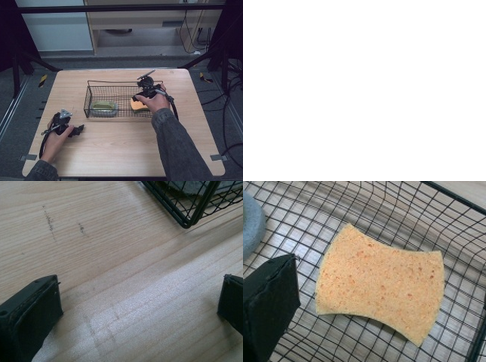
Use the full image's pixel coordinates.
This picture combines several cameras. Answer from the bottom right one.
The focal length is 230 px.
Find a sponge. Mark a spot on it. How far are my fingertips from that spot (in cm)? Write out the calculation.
Where the fingertips would meet: pixel (389, 267), depth ≈ 11.2 cm
Sponge: pixel (384, 282), depth ≈ 18.2 cm
Forward = object depth - fingertip depth = 18.2 - 11.2 = 7.0 cm
Right of the fingertips ≈ 0.1 cm
Down from the fingertips ≈ 1.7 cm
Total distance = sqrt(forward^2 + right^2 + down^2) = sqrt(7.0^2 + 0.1^2 + 1.7^2) = 7.2 cm
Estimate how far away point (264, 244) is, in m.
0.214
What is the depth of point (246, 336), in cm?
6.1
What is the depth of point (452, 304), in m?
0.209
